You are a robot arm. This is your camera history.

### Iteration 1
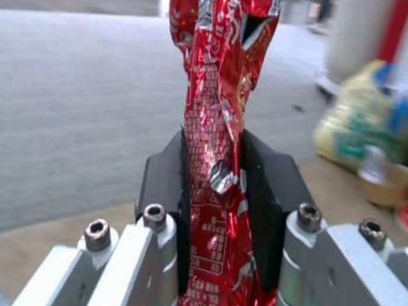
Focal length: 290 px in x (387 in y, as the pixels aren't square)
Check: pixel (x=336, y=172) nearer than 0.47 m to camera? No

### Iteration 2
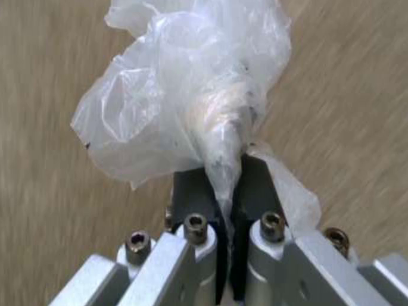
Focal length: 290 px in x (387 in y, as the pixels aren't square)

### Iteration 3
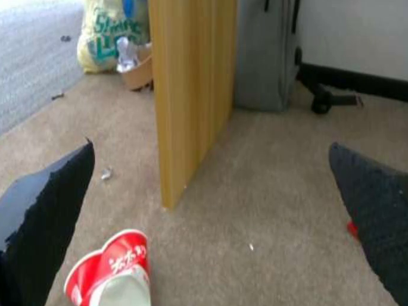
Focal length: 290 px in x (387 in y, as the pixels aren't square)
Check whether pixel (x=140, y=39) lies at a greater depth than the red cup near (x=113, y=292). Yes
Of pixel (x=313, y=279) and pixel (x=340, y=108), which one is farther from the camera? pixel (x=340, y=108)
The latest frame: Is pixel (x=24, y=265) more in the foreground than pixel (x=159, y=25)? Yes
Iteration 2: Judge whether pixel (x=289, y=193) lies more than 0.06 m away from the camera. Yes
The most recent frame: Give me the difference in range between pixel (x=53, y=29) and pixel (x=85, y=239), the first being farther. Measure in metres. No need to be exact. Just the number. 0.9
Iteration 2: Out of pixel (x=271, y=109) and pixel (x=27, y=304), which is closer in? pixel (x=27, y=304)
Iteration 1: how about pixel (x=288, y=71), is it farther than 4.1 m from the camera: No
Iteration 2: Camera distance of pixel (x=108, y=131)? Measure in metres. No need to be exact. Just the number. 0.1
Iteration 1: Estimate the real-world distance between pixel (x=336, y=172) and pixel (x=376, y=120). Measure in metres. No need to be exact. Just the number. 0.2
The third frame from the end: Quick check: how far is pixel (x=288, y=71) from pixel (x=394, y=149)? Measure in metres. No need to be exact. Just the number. 1.1
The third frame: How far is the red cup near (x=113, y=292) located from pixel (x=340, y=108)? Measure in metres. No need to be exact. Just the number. 0.8
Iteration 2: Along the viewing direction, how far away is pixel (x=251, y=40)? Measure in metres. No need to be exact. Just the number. 0.1
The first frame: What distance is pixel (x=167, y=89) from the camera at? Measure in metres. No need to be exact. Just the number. 1.4
